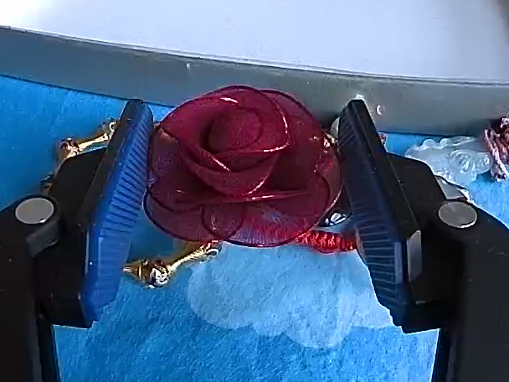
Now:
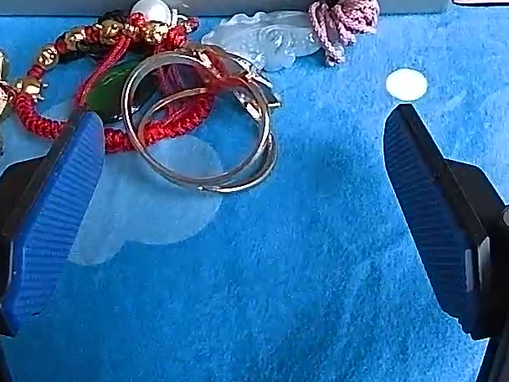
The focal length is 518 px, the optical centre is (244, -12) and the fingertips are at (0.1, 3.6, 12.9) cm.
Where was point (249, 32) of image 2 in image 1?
[442, 156]
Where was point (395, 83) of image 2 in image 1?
out of view
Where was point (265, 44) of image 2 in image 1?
[455, 166]
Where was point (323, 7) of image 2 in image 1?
[494, 134]
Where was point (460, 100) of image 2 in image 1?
out of view
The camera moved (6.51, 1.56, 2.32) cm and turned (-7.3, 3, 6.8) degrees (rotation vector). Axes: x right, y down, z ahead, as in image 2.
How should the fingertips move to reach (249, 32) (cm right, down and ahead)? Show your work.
Match in image 1: (442, 156)
Lens distortion: too large to triangulate
Estimated depth ≈ 15.3 cm
Right of the camera = (x − centre x) × depth ÷ focal length = (249 − 244) × 15.3 ÷ 518 = 0.1 cm
Down from the camera = (y − centre y) × depth ÷ focal length = (32 − (-12)) × 15.3 ÷ 518 = 1.3 cm
Offset = (right, down, depth) − fingertips = (0.1, 1.3, 15.3) − (0.1, 3.6, 12.9) = (0.0, -2.3, 2.4) cm
Between the fingers? no
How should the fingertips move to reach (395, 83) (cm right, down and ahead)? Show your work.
Match in image 1: out of view, so can't triangulate
Estimated depth ≈ 14.9 cm
Right of the camera ≈ 4.5 cm
Down from the camera ≈ 2.8 cm
Offset = (right, down, depth) − fingertips = (4.5, 2.8, 14.9) − (0.1, 3.6, 12.9) = (4.4, -0.8, 2.0) cm
Between the fingers? no
